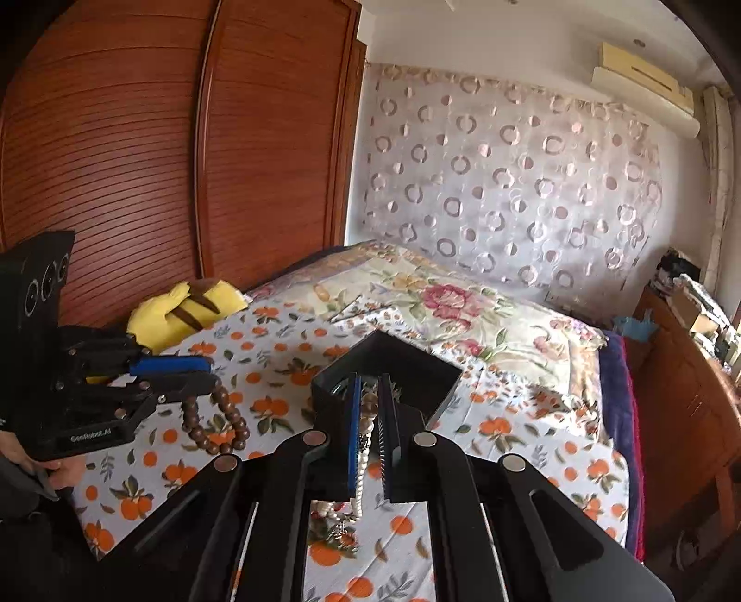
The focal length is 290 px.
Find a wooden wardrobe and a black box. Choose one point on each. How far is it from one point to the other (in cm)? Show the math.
Wooden wardrobe: at (186, 134), depth ~ 61.9 cm
Black box: at (425, 379), depth ~ 34.6 cm
Offset in the image plane ~ 89.7 cm
Depth offset = 61.9 - 34.6 = 27.3 cm
Distance = sqrt(offset in the image plane**2 + depth offset**2) = sqrt(89.7**2 + 27.3**2) = 93.8 cm
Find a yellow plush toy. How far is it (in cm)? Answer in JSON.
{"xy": [163, 320], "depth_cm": 50.0}
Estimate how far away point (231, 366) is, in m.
0.36
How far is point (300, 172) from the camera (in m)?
1.09
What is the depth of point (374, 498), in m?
0.23
